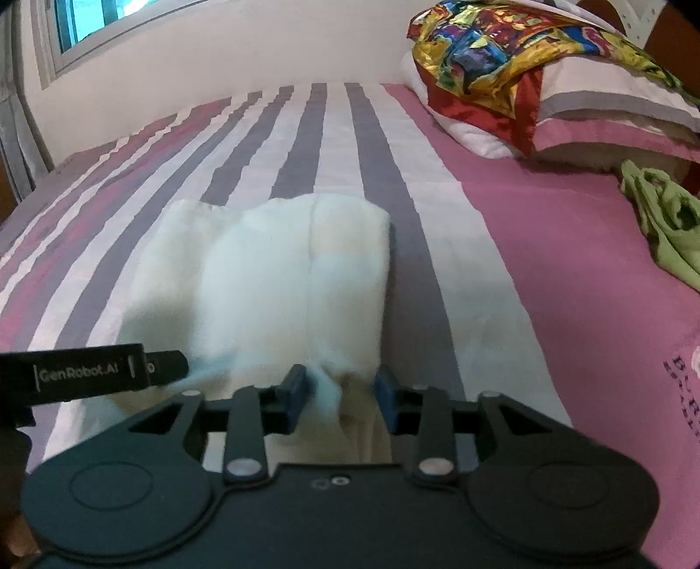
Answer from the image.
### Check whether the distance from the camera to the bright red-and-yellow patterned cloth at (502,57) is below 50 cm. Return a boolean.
true

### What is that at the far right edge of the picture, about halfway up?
It is a crumpled piece of green cloth.

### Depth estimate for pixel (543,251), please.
25.3 cm

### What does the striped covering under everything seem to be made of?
Woven fabric

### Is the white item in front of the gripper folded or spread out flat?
Folded

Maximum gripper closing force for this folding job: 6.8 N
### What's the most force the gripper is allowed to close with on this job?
The gripper may close with at most 6.8 N of force.

